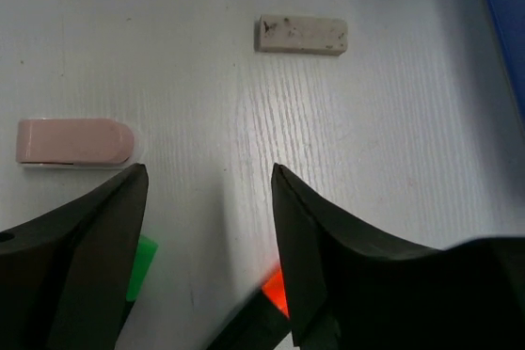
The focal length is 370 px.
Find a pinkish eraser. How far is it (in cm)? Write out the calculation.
Position in the image: (73, 142)
Edges: (16, 142), (135, 142)
Span in the image = 135 - 16 = 119 px
Physical span ~ 6.0 cm
Distance from the camera = focal length * physical span / span in the image = 370 * 6.0 / 119 = 18.7 cm
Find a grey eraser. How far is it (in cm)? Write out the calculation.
Position in the image: (300, 34)
Edges: (253, 32), (347, 37)
Span in the image = sqrt((347 - 253)**2 + (37 - 32)**2) = 94 px
Physical span ~ 5.8 cm
Distance from the camera = focal length * physical span / span in the image = 370 * 5.8 / 94 = 22.8 cm
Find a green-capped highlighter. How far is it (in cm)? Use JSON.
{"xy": [141, 268], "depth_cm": 20.2}
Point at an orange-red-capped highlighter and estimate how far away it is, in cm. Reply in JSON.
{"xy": [273, 292], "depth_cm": 20.2}
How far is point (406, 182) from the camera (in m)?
0.227
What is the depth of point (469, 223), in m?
0.226
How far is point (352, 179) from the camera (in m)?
0.225
